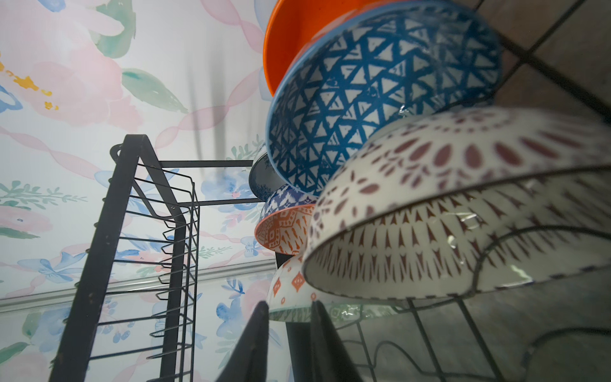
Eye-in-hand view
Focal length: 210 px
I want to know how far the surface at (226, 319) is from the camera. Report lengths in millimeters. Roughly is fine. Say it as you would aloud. Seven hundred sixteen millimetres
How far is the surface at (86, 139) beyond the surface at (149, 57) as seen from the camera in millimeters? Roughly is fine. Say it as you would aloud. Sixty-six millimetres
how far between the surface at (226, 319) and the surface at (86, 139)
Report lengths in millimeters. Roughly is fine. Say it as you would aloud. Six hundred sixteen millimetres
